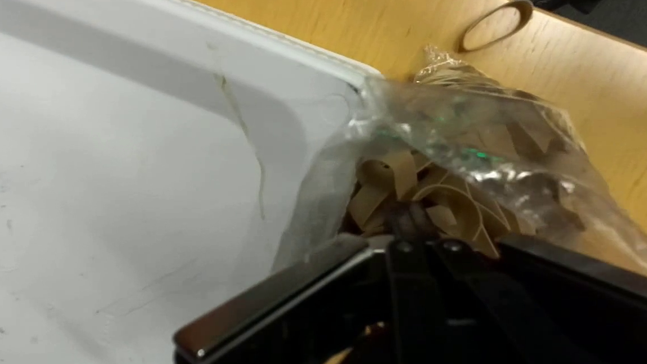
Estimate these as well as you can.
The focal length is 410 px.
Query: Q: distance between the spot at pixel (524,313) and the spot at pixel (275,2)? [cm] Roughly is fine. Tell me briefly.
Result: The spot at pixel (524,313) and the spot at pixel (275,2) are 32cm apart.
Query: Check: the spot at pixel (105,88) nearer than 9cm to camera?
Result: no
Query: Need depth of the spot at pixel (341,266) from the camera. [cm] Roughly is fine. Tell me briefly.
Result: The spot at pixel (341,266) sits 11cm from the camera.
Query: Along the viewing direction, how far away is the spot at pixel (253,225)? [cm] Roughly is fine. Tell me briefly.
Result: The spot at pixel (253,225) appears at a camera distance of 21cm.
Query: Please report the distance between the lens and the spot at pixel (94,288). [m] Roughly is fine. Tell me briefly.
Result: Along the camera's viewing axis, the spot at pixel (94,288) is 0.23m out.
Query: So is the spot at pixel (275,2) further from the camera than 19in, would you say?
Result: no
